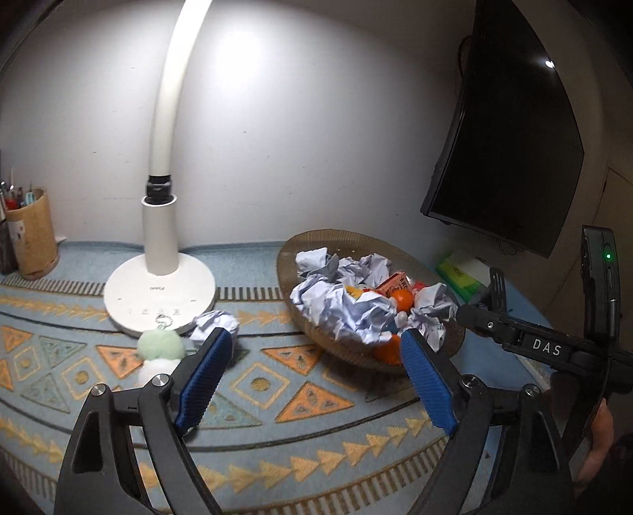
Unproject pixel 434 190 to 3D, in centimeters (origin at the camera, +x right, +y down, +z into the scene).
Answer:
(17.5, -10.7, 31.1)

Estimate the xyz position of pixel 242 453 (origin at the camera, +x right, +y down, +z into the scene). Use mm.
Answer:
(-60, 160, 154)

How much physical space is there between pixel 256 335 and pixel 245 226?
17.7cm

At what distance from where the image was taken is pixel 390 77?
0.939ft

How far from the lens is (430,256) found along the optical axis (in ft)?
1.802

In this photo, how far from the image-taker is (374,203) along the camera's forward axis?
417 mm

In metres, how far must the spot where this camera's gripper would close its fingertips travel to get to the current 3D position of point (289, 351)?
0.152

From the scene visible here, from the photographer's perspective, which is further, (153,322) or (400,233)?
(400,233)

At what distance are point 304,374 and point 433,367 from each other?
0.190 m

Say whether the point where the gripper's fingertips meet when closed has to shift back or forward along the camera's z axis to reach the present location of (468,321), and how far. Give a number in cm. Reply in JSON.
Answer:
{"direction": "forward", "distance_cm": 3.4}

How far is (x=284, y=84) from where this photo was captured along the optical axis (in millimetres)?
262

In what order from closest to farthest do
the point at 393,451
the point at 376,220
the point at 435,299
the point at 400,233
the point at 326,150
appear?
1. the point at 393,451
2. the point at 435,299
3. the point at 326,150
4. the point at 376,220
5. the point at 400,233

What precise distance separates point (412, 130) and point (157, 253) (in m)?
0.440

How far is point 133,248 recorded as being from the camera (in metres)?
0.314

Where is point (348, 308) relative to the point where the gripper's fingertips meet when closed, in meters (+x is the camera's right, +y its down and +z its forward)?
(0.030, 0.002, 0.075)

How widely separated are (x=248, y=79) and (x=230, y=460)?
0.419m

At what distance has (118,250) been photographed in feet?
0.984

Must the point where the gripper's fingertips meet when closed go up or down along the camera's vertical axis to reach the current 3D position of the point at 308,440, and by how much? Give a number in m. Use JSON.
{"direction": "down", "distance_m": 0.126}

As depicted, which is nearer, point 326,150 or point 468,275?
point 326,150

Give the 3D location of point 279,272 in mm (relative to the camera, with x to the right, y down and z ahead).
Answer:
(-39, 9, 276)

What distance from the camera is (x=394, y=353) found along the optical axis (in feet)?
0.751

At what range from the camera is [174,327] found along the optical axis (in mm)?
224

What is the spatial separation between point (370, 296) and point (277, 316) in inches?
5.76

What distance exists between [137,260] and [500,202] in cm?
63.7

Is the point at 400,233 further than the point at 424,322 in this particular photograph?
Yes

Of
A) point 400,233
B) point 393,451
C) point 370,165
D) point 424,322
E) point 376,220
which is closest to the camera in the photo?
point 393,451

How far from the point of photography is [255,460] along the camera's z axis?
152mm
